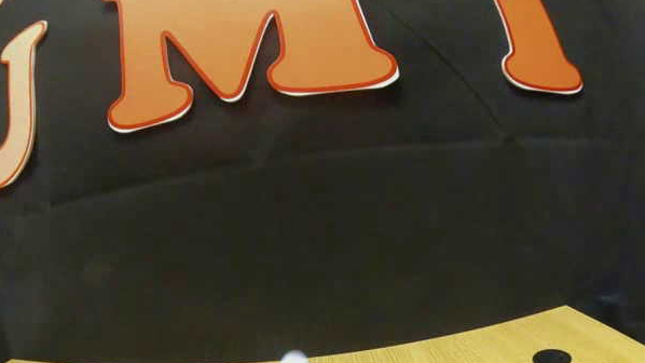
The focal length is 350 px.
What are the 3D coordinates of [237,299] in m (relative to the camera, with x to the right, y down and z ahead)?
(-0.106, 0.167, 0.397)

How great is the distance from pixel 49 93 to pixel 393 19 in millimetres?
465

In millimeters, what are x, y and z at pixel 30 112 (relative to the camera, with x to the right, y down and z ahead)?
(-407, -147, 358)

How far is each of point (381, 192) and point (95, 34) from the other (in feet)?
1.47

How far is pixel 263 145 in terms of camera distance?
384mm

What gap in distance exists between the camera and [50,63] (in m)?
0.35

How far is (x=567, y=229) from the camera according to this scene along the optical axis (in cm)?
41.4

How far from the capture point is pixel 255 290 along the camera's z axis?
39.8 cm

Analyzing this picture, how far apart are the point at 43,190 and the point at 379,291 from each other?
49.1cm

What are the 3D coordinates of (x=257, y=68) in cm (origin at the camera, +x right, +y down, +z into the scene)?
(-6.9, -15.1, 37.5)

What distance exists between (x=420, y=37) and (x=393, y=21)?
0.04 metres

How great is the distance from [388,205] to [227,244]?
19.9cm

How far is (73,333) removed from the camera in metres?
0.38

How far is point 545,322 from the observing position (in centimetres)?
40.3

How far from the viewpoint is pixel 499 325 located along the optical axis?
16.85 inches

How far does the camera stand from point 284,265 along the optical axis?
398mm

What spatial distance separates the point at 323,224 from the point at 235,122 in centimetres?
16.7

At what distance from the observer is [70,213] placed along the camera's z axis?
37.4 centimetres
